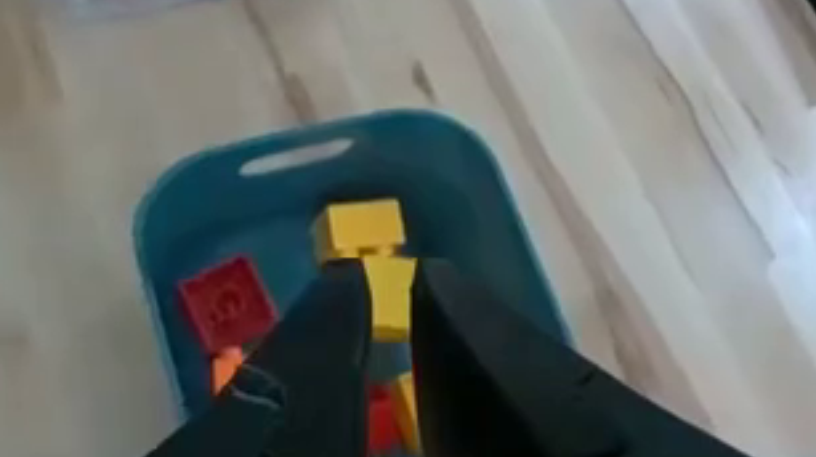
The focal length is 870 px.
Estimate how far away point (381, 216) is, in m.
0.371
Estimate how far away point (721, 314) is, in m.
0.437
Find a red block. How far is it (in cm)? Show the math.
Position in the image: (229, 309)
Endpoints: (192, 324), (261, 289)
Size in the image = sqrt((261 - 192)^2 + (324 - 289)^2) = 77 px
Real size: about 3.1 cm
Depth = focal length * real size / size in the image = 870 * 3.1 / 77 = 35.0 cm
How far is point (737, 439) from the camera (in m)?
0.413
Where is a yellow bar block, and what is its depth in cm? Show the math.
Position in the image: (389, 269)
Endpoints: (388, 256), (388, 341)
Size in the image = 341 - 256 = 85 px
Real size: about 3.5 cm
Depth = focal length * real size / size in the image = 870 * 3.5 / 85 = 35.8 cm
